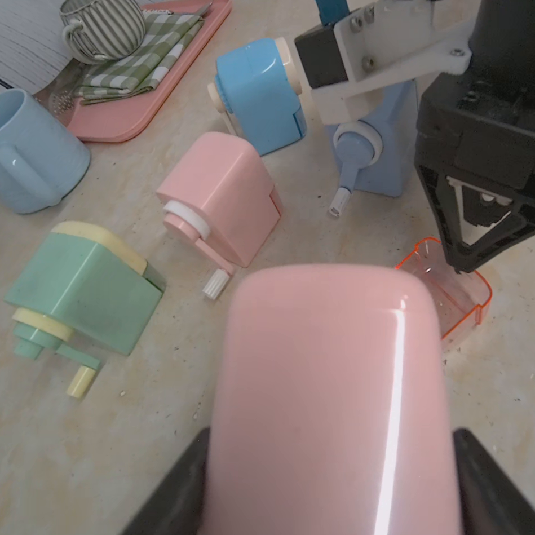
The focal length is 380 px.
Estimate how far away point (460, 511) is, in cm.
7.6
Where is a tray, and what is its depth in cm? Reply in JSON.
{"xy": [113, 121], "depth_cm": 46.2}
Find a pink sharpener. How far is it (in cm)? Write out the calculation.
Pixel: (218, 196)
Opposite edges: (175, 166), (259, 250)
Size in pixels = sqrt((259 - 175)**2 + (250 - 166)**2) = 119 px
Actual size ~ 8.3 cm
Distance from the camera = focal length * actual size / size in pixels = 380 * 8.3 / 119 = 26.5 cm
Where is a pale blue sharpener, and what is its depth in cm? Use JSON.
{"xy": [256, 88], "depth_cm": 32.0}
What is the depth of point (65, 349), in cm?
24.5
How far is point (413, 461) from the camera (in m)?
0.069
